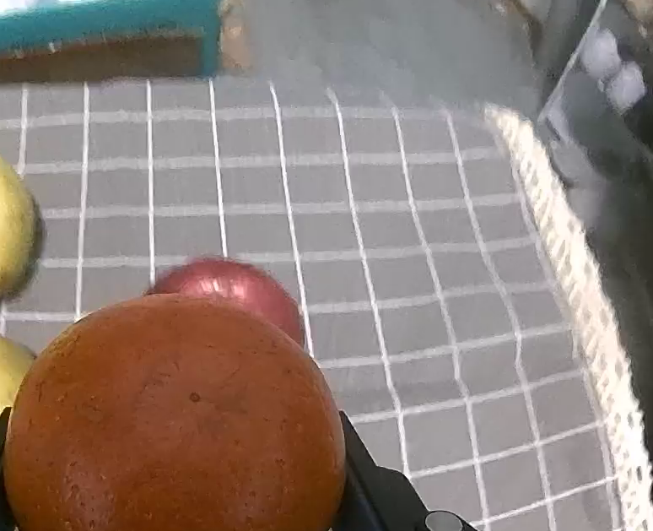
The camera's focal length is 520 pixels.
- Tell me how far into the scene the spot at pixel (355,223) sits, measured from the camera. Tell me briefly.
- Estimated at 31.7 cm.
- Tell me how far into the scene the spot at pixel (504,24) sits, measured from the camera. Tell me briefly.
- Estimated at 140.4 cm.
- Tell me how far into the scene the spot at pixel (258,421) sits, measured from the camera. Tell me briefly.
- Estimated at 8.3 cm.
